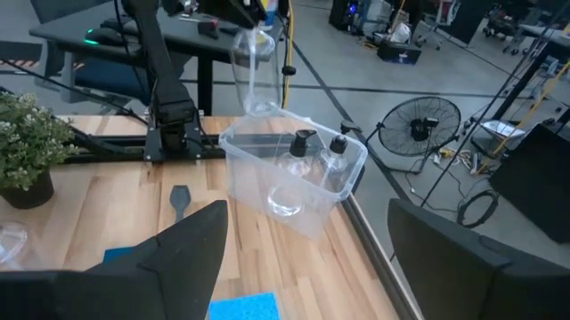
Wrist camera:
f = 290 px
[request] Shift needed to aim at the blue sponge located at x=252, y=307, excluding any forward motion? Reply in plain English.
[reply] Getting the TCP in line with the blue sponge located at x=252, y=307 takes 5.7 cm left and 30.8 cm down.
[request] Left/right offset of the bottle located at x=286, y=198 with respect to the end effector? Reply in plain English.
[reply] The arm's lateral step to align the jaws with the bottle located at x=286, y=198 is 0.5 cm left.
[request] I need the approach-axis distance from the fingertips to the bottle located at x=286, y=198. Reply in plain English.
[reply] Looking down the gripper's axis, the fingertips are behind the bottle located at x=286, y=198 by 38.4 cm.
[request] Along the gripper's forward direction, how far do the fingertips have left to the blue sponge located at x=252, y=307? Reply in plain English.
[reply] Moving straight along its axis, the tool tip reaches the level of the blue sponge located at x=252, y=307 after 23.8 cm.
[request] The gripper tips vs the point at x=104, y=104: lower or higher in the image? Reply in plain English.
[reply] In the image, the gripper tips appear lower than the point at x=104, y=104.
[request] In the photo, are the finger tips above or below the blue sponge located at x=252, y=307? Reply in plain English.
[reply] The finger tips appear above the blue sponge located at x=252, y=307 in the photo.
